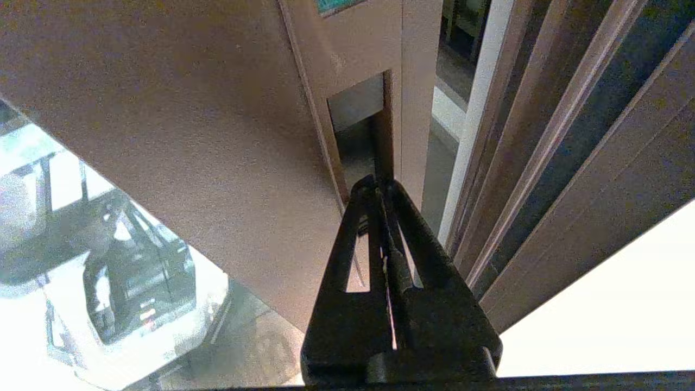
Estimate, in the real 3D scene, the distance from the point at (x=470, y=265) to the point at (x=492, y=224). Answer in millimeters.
Approximately 99 millimeters.
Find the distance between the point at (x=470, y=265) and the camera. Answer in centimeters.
Approximately 43 centimeters.
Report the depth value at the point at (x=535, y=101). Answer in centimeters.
Approximately 23 centimeters.
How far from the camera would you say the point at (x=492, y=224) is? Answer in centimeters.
Approximately 35 centimeters.
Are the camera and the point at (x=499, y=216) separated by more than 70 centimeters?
No.
